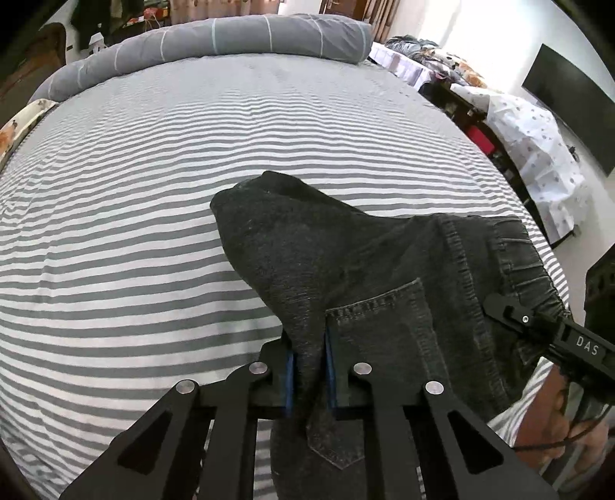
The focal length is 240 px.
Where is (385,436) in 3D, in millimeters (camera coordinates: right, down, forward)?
(20, 45, 45)

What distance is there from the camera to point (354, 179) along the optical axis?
0.273 metres

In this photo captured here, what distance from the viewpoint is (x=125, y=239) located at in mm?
174

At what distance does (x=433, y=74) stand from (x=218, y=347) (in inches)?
84.39

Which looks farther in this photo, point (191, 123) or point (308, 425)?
point (191, 123)

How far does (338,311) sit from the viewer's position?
0.128 meters

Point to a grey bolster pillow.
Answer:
(215, 42)

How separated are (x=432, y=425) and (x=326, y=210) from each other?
13.6 cm

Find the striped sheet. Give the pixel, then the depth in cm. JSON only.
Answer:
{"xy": [153, 192], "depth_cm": 20.7}

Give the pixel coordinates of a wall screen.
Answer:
(569,104)

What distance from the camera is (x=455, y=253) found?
0.147 metres

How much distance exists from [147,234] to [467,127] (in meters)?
1.859

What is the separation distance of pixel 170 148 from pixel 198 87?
0.254 meters

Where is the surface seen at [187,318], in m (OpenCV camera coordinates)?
(-0.090, 0.044, 0.155)

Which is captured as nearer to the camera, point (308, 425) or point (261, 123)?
point (308, 425)

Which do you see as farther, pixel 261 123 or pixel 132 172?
pixel 261 123

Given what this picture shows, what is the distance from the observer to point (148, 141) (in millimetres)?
249

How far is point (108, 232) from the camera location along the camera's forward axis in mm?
173

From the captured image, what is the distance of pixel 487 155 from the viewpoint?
111.1 centimetres

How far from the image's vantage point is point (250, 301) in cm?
17.3

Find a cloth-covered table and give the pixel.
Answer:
(538, 154)
